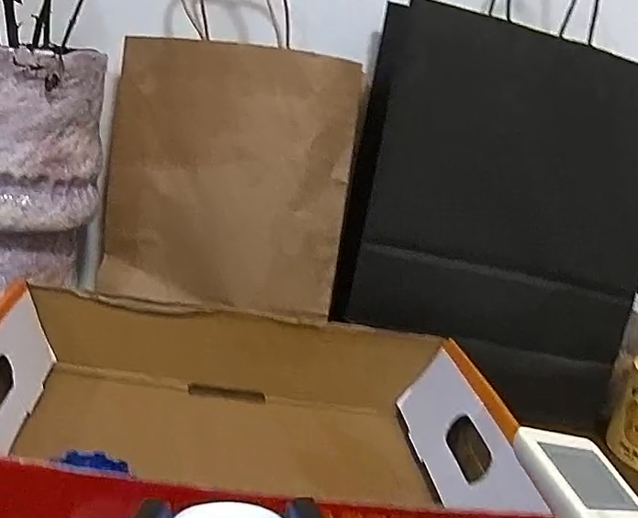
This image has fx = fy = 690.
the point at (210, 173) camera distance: 56.9 cm
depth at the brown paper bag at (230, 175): 56.7 cm
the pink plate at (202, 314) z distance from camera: no pink plate in this image
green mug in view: NO
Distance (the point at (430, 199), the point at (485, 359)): 14.4 cm
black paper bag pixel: (510, 175)
